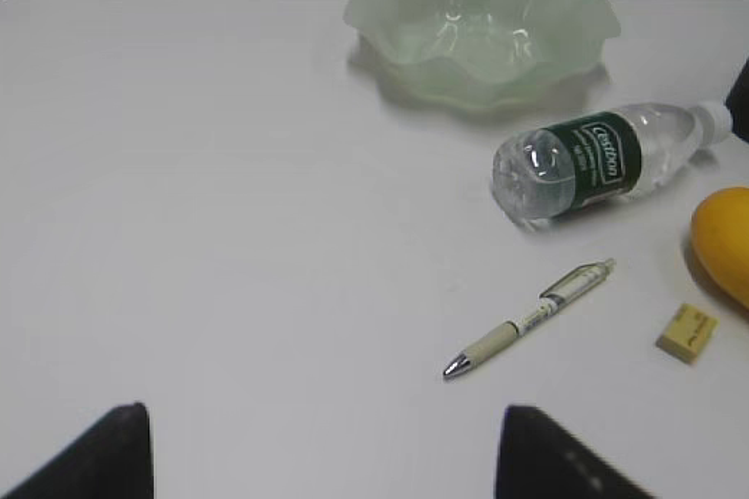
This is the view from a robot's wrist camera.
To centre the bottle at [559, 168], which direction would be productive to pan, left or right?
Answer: Right
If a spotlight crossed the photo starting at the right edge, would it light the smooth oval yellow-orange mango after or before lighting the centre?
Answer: Before
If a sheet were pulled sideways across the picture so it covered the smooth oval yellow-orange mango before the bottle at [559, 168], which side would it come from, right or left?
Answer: Right
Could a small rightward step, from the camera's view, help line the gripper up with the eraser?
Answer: Yes
